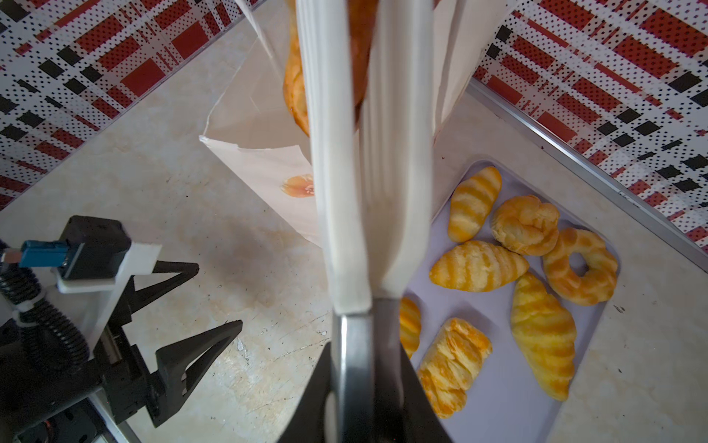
**Check which of the point at <70, 308> and the point at <540, 354> is farther from the camera.**
The point at <540, 354>.

**Estimate, in the real 3D scene, the distance from the point at <484, 315> to the point at <441, 262>.**
9.9 cm.

**Work out how far the point at <70, 308> is from the point at <552, 243>.**
49.6 cm.

